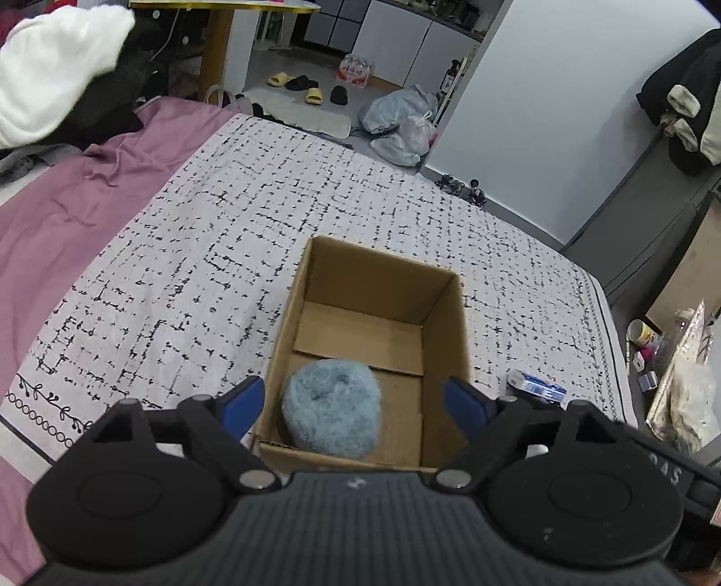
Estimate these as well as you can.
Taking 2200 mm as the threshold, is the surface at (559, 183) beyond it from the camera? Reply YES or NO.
NO

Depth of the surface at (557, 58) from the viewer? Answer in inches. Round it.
36

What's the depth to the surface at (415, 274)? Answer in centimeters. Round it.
33

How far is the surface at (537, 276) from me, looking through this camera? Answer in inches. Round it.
23

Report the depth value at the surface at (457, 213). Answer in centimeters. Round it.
61

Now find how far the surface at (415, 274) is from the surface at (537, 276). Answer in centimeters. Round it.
38

